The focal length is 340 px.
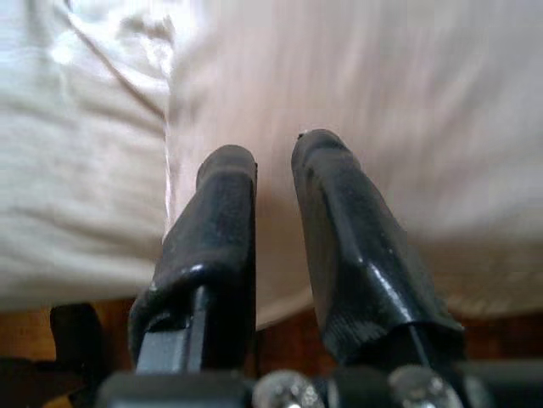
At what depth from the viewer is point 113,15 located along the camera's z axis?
0.244m

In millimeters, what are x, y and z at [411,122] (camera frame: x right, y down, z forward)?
(51, -28, 120)

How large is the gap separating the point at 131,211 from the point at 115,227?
1.7 cm

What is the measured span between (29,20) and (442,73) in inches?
11.33

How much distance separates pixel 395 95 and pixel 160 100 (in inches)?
6.71

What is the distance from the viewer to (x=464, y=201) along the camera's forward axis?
0.128 metres

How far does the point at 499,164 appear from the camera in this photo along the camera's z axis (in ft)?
0.402

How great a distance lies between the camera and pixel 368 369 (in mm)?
59

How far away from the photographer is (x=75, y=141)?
241 millimetres

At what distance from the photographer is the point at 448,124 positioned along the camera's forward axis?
12.0 cm

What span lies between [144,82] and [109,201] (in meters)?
0.088

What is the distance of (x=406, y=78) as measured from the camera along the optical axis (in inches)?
4.60

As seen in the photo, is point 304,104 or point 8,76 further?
point 8,76

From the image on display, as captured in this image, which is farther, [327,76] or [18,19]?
[18,19]

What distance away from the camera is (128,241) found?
240mm

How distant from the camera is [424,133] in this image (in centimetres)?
12.1

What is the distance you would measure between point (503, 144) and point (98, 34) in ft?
0.863

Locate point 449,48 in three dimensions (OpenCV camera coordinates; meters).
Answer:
(0.065, -0.055, 0.118)

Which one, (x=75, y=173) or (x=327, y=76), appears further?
(x=75, y=173)

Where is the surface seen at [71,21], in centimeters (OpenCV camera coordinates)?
(-14.6, -13.4, 24.7)

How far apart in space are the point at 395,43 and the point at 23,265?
276mm
